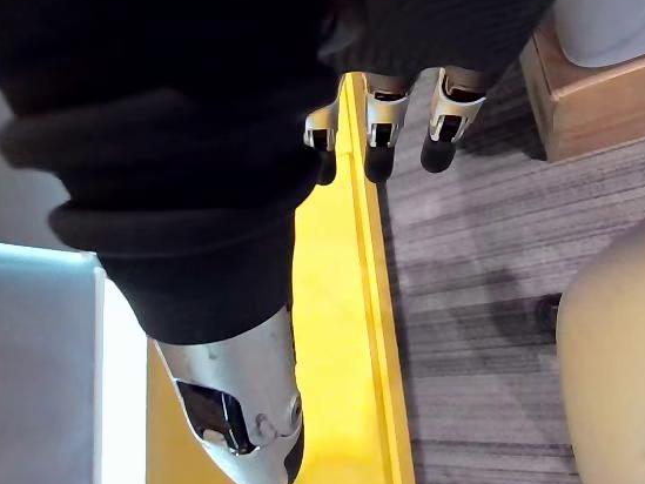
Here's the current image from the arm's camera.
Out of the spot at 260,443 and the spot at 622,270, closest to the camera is the spot at 260,443.
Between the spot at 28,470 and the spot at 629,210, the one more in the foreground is the spot at 629,210.
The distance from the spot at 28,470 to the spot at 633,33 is 120 cm.
